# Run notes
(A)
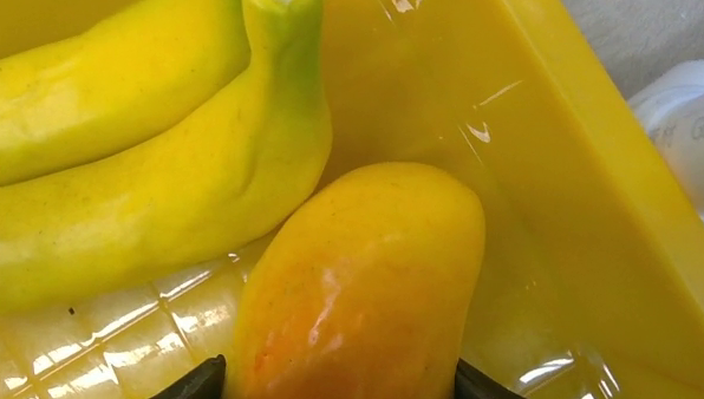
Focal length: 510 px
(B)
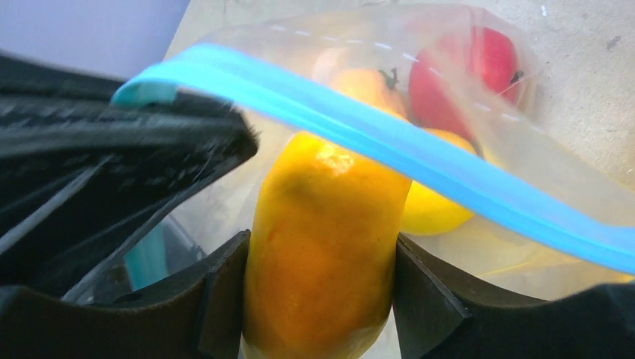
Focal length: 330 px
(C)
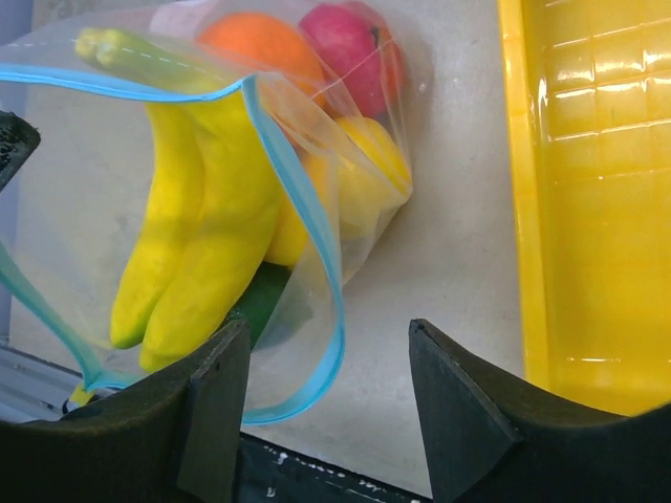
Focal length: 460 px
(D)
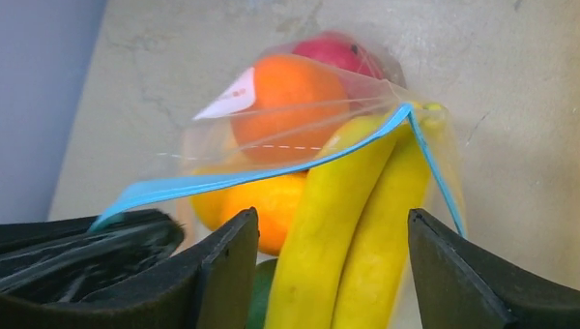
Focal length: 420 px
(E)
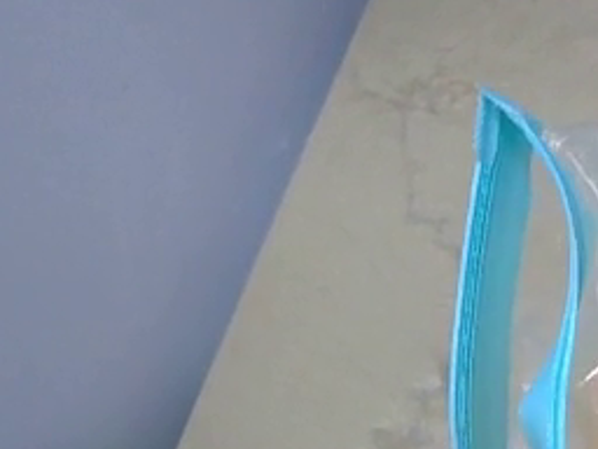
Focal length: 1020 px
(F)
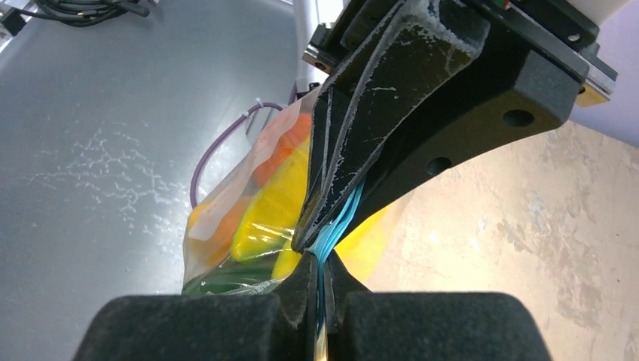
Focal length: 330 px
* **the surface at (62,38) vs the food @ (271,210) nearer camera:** the food @ (271,210)
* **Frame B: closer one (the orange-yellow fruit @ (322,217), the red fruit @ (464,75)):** the orange-yellow fruit
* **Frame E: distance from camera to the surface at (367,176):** 0.569 meters
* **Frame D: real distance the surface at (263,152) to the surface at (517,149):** 0.188 meters
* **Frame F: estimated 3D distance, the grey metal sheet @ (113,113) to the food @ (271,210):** 0.418 meters
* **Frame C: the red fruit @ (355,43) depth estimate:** 0.269 meters
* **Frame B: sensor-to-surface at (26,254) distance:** 0.076 meters
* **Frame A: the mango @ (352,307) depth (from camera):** 0.093 meters
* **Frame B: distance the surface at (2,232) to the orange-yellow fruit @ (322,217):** 0.078 meters
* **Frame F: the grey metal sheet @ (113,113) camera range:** 0.467 meters
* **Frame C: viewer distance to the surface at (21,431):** 0.042 meters
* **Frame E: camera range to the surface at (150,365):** 0.632 meters
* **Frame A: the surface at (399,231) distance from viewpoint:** 0.100 meters
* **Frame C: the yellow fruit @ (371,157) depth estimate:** 0.247 meters
